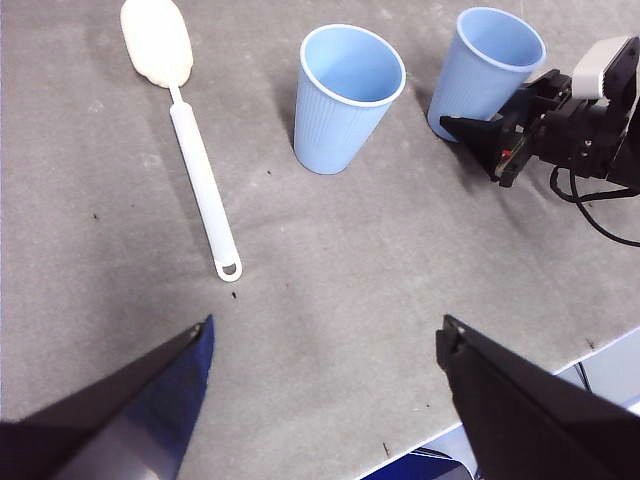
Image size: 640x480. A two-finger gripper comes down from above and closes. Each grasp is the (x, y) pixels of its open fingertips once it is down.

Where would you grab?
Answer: [[292, 66], [395, 108]]

